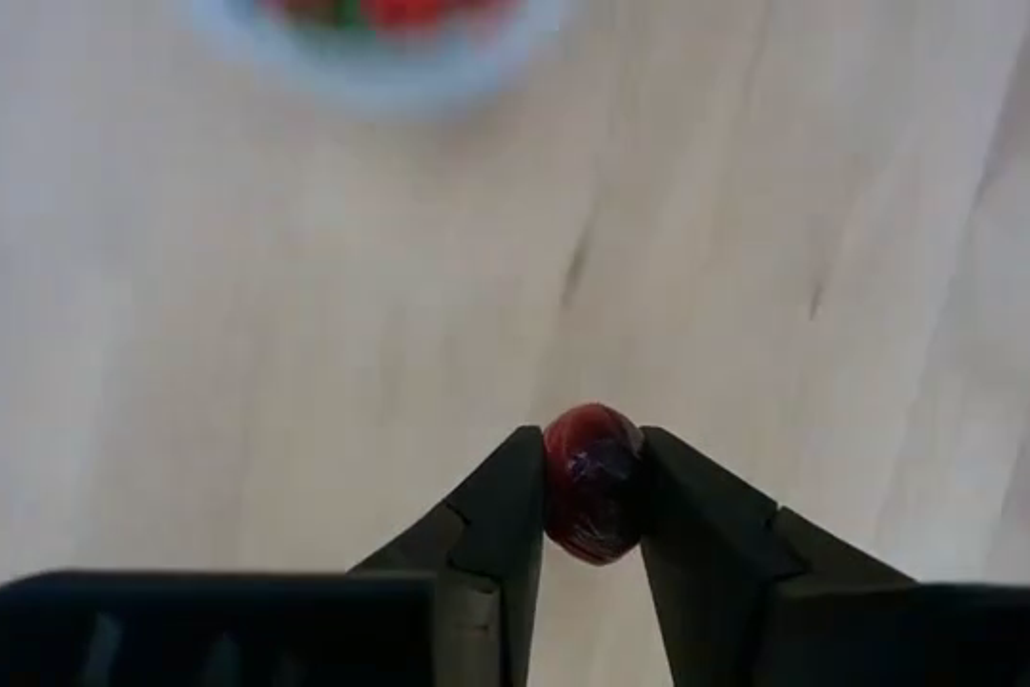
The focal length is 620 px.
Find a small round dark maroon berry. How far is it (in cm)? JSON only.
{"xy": [590, 479], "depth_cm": 10.0}
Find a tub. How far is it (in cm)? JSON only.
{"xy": [376, 42], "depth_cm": 20.2}
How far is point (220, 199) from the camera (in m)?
0.205
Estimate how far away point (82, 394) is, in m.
0.209
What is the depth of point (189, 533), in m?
0.217
